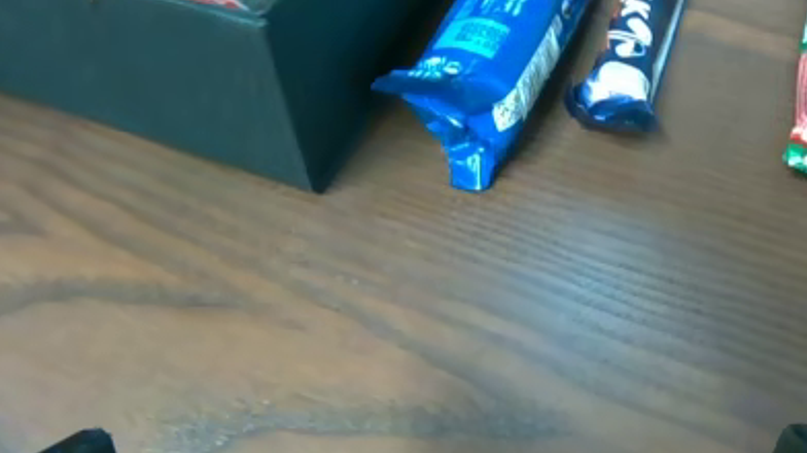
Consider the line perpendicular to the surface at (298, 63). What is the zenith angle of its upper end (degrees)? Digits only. 89
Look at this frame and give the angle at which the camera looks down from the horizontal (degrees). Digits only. 56
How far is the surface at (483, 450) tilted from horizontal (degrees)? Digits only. 0
